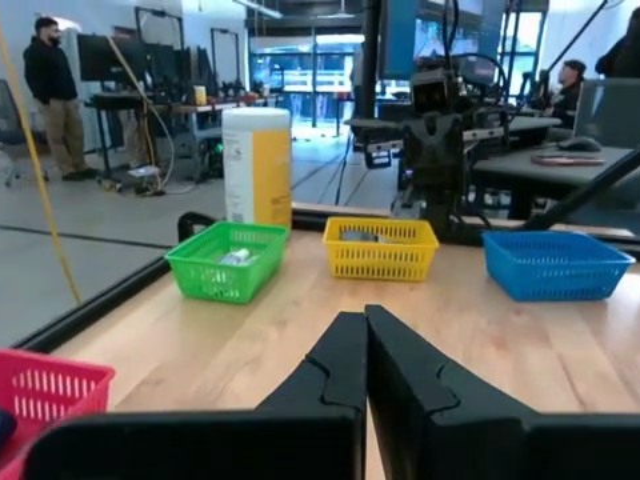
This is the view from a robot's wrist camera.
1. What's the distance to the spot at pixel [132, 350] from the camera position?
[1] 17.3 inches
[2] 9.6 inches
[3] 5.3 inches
[1]
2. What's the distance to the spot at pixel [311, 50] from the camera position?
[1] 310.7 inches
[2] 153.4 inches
[2]
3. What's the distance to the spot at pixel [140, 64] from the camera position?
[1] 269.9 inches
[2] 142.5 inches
[2]
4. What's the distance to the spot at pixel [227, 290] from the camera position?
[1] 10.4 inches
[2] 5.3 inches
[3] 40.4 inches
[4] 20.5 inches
[4]
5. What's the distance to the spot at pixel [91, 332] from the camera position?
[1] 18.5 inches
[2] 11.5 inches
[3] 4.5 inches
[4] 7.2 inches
[1]
